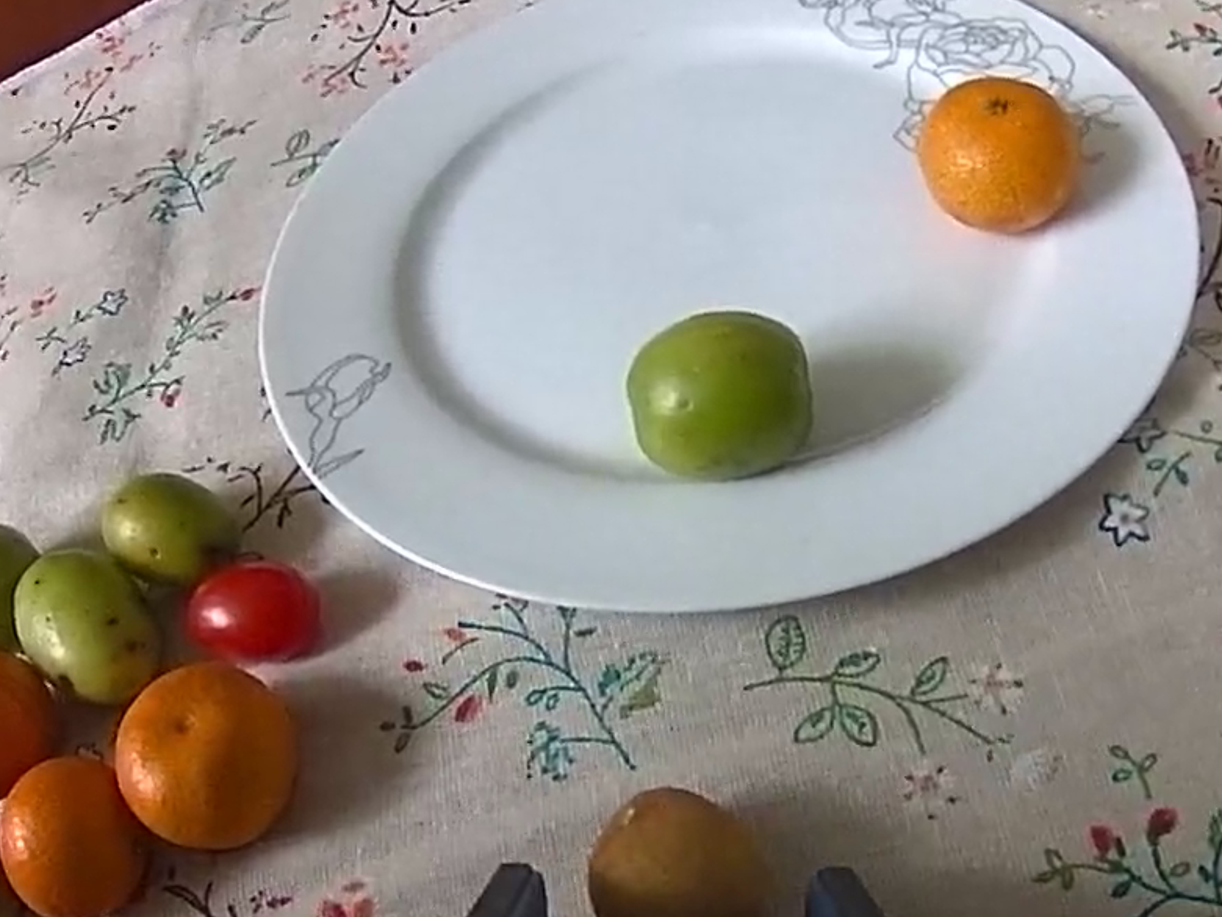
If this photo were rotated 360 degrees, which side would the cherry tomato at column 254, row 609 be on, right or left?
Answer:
Left
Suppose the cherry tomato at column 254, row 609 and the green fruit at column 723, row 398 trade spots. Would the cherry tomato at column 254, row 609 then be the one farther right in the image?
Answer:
Yes
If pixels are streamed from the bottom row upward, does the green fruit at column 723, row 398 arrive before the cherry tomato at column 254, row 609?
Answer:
No
